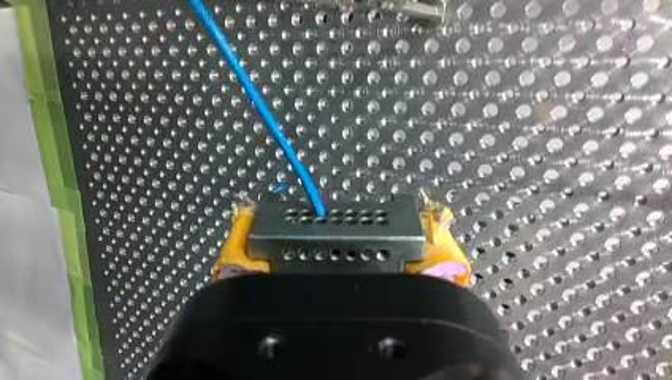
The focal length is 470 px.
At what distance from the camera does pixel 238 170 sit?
16.14 inches

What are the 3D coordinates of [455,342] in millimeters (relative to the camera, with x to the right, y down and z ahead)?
(19, 23, 74)

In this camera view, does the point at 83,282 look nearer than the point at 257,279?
No

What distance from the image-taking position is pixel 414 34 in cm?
31.5

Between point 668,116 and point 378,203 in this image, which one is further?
point 668,116

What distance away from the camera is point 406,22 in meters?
0.316

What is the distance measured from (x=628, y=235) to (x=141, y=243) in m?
0.428

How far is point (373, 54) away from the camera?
1.087ft

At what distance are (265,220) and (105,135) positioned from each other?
16.29 inches

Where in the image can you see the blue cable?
[262,102]

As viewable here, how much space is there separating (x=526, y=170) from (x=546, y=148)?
0.018m

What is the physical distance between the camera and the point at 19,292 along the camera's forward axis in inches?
25.13

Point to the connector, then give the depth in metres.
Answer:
(333, 230), 0.115 metres

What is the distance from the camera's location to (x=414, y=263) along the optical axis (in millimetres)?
117

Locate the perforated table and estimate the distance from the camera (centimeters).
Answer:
(553, 159), 30.0 centimeters

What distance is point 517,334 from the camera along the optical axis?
342mm

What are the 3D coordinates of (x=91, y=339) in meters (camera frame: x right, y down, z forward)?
(-0.295, 0.175, 0.578)

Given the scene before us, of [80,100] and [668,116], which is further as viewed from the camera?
[80,100]

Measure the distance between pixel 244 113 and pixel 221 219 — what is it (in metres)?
0.103

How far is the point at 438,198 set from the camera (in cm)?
34.0
